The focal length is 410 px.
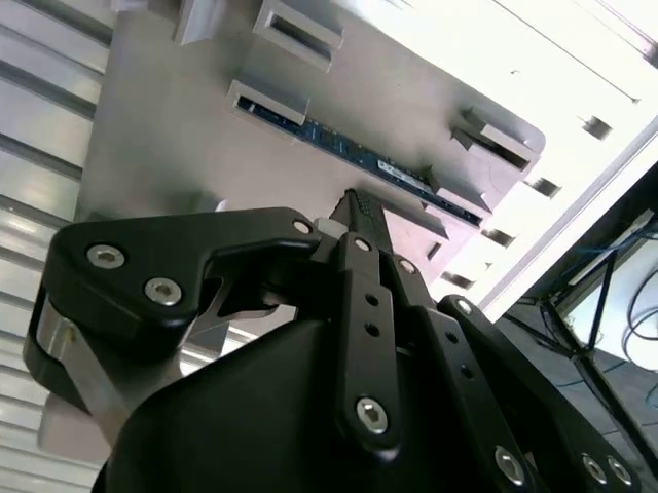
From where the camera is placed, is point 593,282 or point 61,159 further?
point 593,282

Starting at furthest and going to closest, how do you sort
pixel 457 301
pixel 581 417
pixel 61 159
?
pixel 61 159
pixel 457 301
pixel 581 417

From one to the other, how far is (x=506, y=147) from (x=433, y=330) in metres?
0.132

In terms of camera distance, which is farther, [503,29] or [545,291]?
[545,291]

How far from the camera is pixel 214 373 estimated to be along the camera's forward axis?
0.226 feet

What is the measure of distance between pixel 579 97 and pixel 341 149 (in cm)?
12.8

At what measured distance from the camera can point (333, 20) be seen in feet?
0.609

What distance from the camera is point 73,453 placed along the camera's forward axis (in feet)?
0.411

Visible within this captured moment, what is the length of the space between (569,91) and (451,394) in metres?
0.196

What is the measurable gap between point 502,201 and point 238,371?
214mm

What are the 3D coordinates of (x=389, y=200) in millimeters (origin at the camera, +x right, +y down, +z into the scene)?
(35, -24, 234)

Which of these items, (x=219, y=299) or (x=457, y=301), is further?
(x=457, y=301)

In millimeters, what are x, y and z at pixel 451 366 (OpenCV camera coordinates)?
(26, 26, 85)

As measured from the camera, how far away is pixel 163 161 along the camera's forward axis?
221mm

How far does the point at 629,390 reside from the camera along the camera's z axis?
161.0 centimetres

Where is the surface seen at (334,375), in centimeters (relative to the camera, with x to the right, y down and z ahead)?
(0.1, 2.4, 7.3)

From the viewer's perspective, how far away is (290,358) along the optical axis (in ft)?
0.257

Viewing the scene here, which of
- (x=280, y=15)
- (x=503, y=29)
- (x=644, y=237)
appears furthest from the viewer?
(x=644, y=237)

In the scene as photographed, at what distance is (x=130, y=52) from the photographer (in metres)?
0.192

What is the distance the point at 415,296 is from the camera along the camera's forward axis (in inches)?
4.53

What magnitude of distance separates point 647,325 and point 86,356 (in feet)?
5.244

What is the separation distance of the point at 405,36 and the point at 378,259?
0.418 ft

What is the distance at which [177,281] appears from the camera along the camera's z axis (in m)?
0.079
